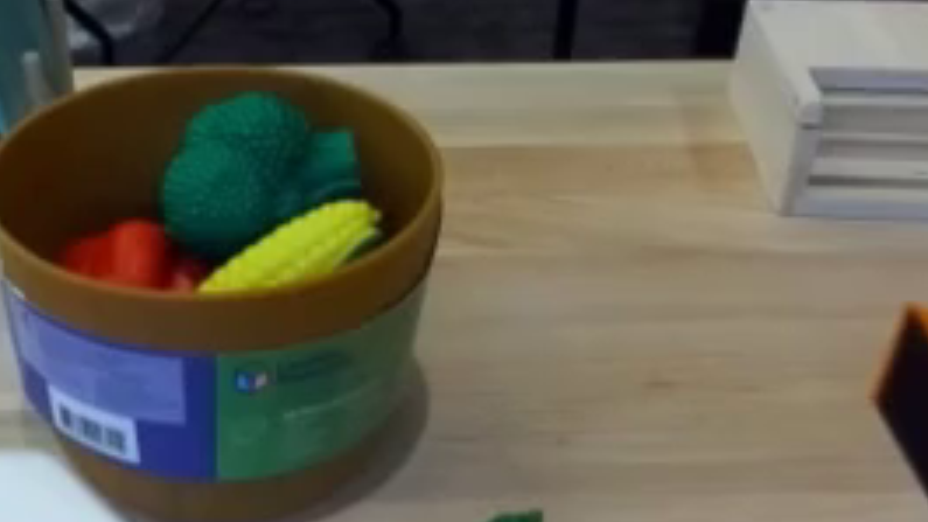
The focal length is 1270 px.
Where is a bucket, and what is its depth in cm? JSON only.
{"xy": [215, 397], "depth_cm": 35.3}
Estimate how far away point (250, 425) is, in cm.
36.3
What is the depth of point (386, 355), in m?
0.375
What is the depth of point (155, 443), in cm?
36.8
